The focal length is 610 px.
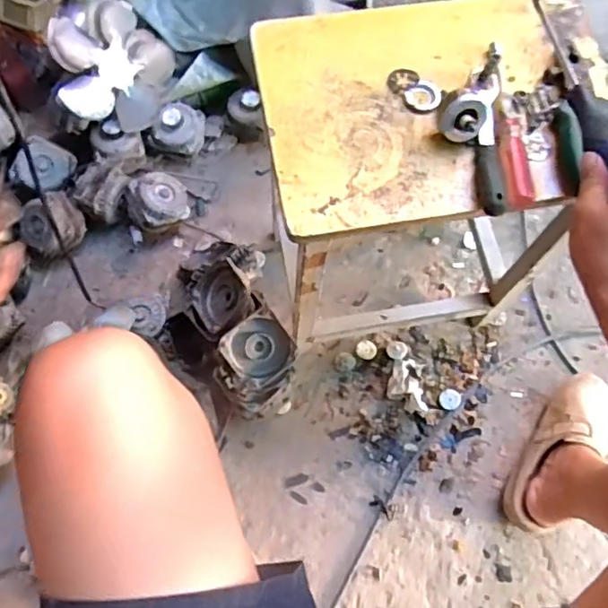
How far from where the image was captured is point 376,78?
0.572m

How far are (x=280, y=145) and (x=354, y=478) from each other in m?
0.509

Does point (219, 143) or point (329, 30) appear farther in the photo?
point (219, 143)

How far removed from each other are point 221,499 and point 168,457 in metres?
0.058

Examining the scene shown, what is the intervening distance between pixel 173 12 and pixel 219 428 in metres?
0.689

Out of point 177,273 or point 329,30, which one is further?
point 177,273

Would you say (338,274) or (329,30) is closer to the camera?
(329,30)

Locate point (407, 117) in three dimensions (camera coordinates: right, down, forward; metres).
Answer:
(0.096, -0.173, 0.560)

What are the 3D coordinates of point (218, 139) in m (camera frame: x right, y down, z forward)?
(-0.149, -0.286, 1.054)

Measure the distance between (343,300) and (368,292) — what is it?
0.040 metres

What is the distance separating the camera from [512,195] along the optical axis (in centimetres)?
51.2

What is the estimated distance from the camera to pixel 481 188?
530 millimetres

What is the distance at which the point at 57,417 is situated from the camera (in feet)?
1.340

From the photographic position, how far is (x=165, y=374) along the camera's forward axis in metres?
0.451

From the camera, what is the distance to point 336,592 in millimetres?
813

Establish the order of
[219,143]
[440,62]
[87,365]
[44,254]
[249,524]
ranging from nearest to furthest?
[87,365]
[440,62]
[249,524]
[44,254]
[219,143]

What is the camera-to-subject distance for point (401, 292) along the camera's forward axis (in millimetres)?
962

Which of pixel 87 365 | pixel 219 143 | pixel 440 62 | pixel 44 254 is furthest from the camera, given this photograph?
pixel 219 143

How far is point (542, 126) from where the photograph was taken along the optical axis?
0.559 metres

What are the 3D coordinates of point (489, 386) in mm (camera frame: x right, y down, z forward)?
(280, 126, 918)

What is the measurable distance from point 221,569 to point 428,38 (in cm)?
50.3

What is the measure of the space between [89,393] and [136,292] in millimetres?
539

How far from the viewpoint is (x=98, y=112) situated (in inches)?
36.79
